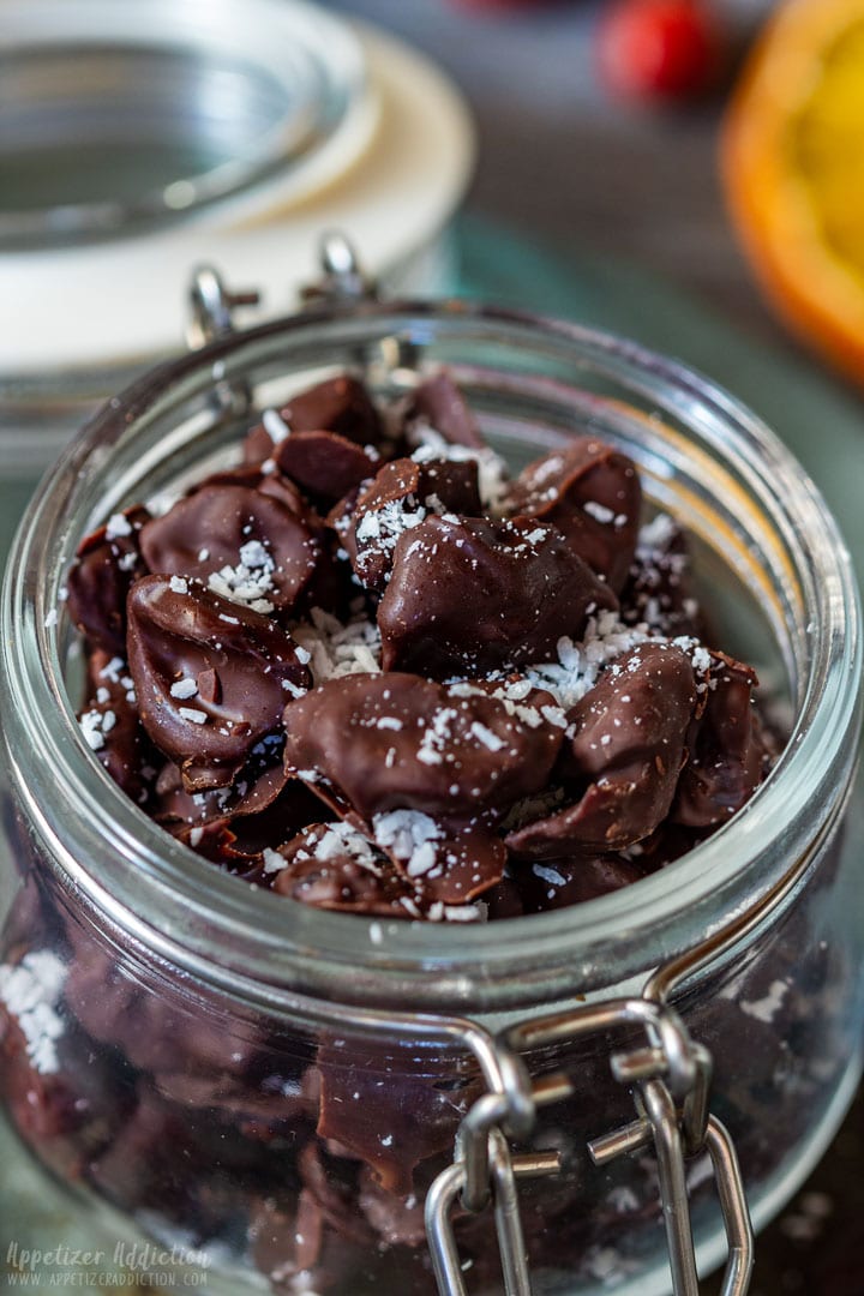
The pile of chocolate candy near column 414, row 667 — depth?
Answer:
roughly 20.8 cm
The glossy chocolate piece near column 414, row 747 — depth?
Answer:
roughly 19.3 cm
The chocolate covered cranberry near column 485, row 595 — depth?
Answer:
roughly 20.4 cm
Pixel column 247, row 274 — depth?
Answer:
roughly 30.3 cm
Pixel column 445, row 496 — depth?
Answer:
roughly 21.6 cm
